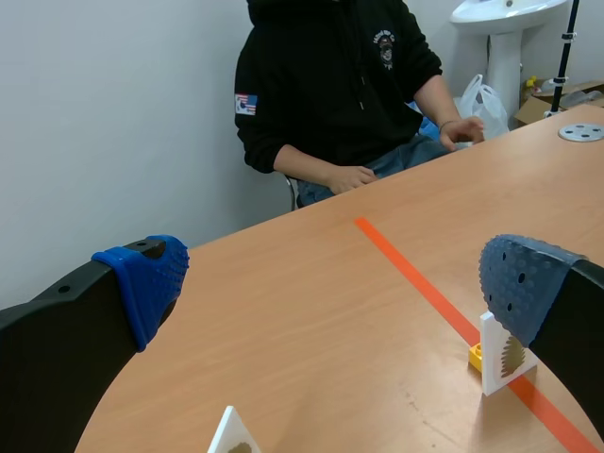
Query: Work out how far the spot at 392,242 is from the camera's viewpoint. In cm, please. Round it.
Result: 54 cm
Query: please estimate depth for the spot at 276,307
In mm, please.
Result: 483 mm
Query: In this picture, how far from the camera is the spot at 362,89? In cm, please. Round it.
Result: 94 cm
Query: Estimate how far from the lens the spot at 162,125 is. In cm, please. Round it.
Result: 90 cm
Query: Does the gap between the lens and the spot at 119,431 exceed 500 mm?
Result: no
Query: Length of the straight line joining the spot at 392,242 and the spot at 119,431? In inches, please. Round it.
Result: 16 in
